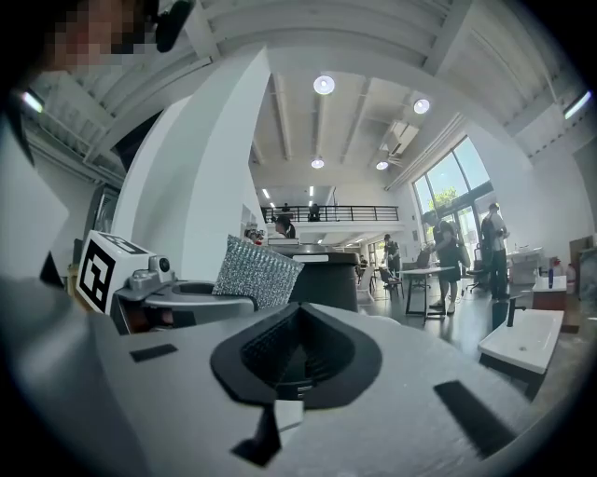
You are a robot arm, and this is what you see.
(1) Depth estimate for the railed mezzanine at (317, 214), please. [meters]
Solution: Estimated at 6.271 meters.
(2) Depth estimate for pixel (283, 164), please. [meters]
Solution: Estimated at 5.957 meters.
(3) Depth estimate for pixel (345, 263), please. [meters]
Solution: Estimated at 0.515 meters.
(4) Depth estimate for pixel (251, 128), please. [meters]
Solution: Estimated at 0.502 meters.
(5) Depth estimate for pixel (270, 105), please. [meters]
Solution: Estimated at 3.674 meters.
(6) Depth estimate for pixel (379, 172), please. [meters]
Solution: Estimated at 5.874 meters.
